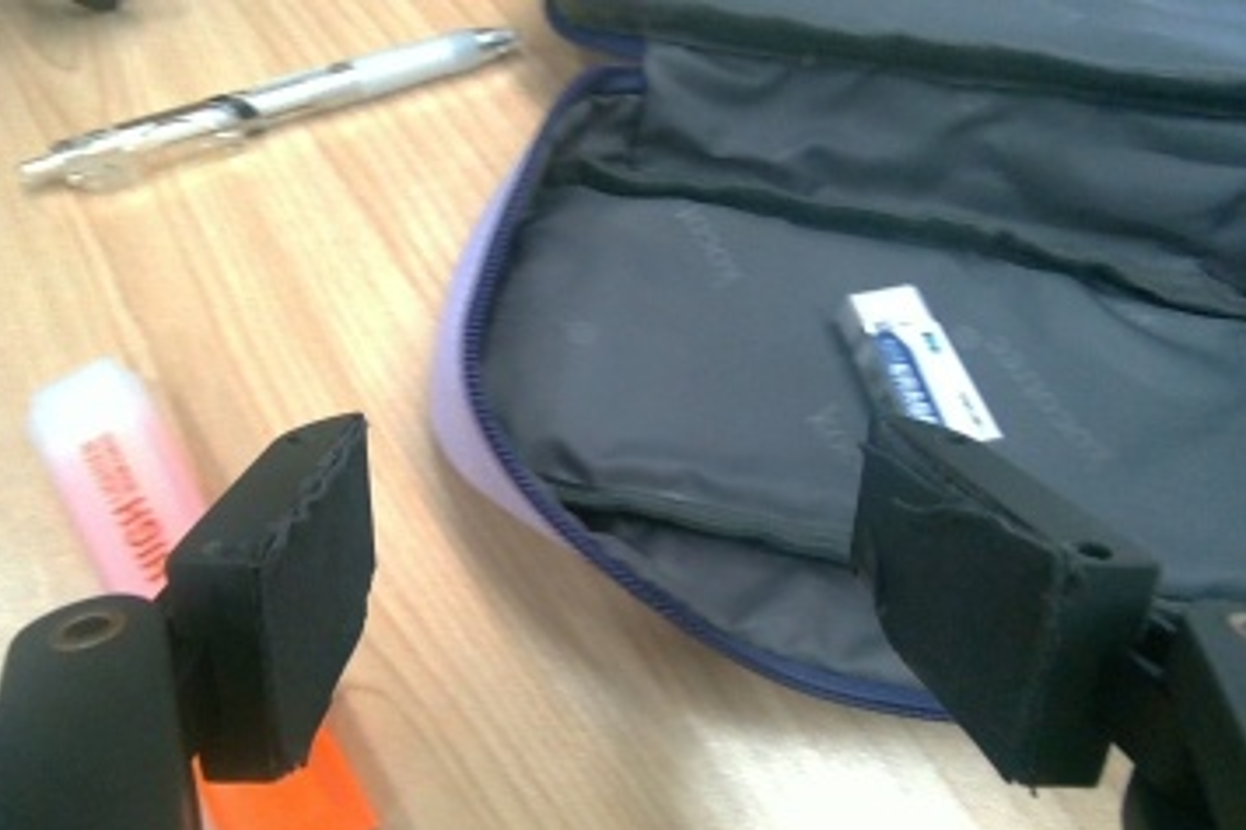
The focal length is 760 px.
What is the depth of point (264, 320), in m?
0.195
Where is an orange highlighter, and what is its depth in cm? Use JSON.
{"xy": [110, 446], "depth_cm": 16.7}
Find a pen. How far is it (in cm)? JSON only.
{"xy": [99, 162], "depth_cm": 21.1}
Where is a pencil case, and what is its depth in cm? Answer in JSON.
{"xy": [1016, 159], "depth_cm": 19.5}
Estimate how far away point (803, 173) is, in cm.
20.5
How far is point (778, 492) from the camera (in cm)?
16.4
